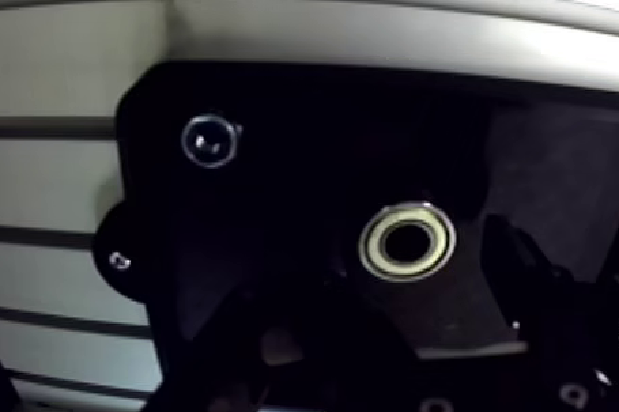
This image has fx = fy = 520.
Tell me the width of the little round knob at column 210, row 139 in the real world. Report lengths in centimetres.
roughly 1.8 centimetres

What's the spatial distance between the shiny bearing at column 408, row 242 and the little round knob at column 210, row 139 in centimetres?
roughly 7.7 centimetres

Tell me how far into the scene the shiny bearing at column 408, row 242 sits, measured from the camera. Report lengths in centimetres.
roughly 18.1 centimetres

I want to know how far the little round knob at column 210, row 139 is from the camera. Report lengths in centimetres.
roughly 15.8 centimetres

